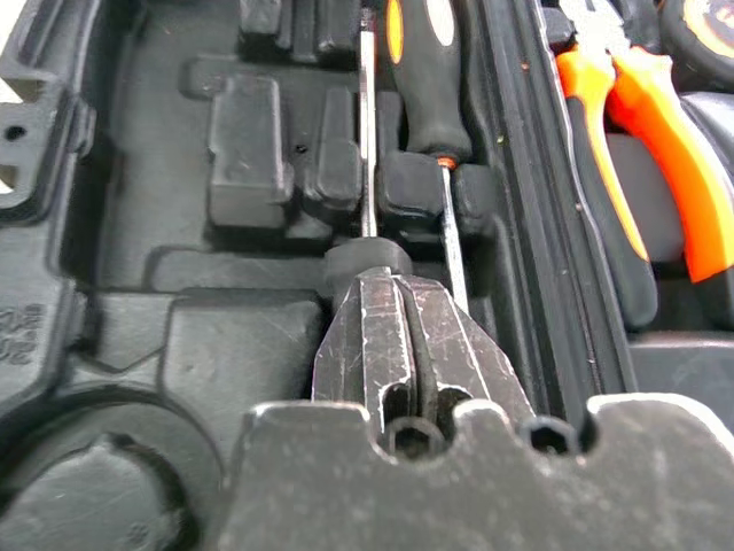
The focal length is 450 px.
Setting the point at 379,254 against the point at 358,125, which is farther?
the point at 358,125

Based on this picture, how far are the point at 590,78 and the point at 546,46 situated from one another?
1.9cm

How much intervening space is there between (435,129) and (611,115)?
0.078 meters

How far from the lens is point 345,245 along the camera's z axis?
11.3 cm

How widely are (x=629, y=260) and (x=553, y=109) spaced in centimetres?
5.4

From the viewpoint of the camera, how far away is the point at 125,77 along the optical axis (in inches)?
5.93

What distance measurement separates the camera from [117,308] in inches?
4.27

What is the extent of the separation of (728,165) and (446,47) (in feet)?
0.344

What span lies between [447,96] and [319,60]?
4.8cm

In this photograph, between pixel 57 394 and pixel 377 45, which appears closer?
pixel 57 394

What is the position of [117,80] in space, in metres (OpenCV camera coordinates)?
(-0.080, -0.062, 0.147)

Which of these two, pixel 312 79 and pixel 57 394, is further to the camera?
pixel 312 79

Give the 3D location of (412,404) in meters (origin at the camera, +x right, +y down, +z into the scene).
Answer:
(0.007, 0.019, 0.065)

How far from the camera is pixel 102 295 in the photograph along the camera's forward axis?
110 millimetres

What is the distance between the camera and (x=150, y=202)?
0.444 feet

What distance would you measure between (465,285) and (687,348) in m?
0.065

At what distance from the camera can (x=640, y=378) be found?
0.118m

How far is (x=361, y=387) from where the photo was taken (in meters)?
0.063

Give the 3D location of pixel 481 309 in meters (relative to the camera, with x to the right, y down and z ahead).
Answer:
(0.034, 0.011, 0.129)

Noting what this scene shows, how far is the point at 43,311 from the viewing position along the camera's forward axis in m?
0.101

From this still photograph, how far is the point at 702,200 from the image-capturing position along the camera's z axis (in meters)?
0.144
